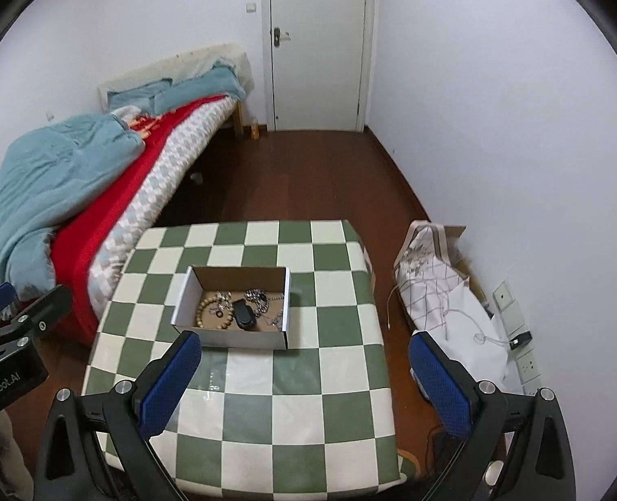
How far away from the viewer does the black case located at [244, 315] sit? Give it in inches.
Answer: 14.5
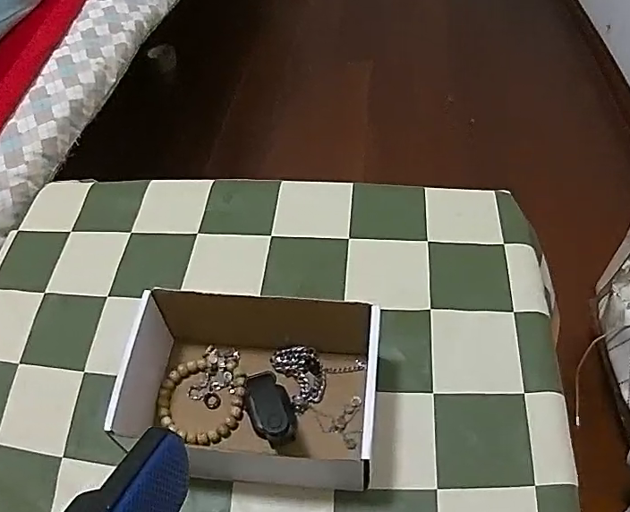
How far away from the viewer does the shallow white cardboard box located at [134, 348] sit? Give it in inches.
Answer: 15.2
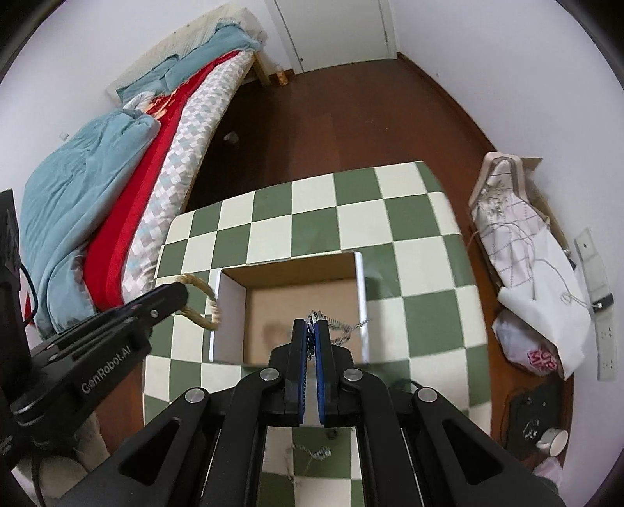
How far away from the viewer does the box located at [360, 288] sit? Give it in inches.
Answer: 9.4
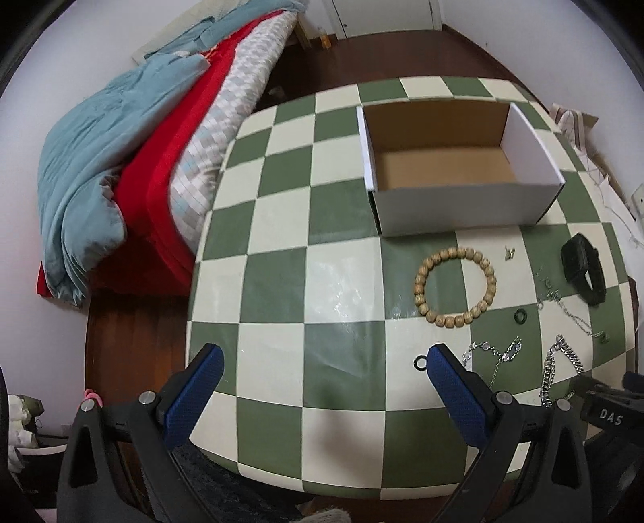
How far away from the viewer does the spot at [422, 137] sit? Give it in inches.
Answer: 9.4
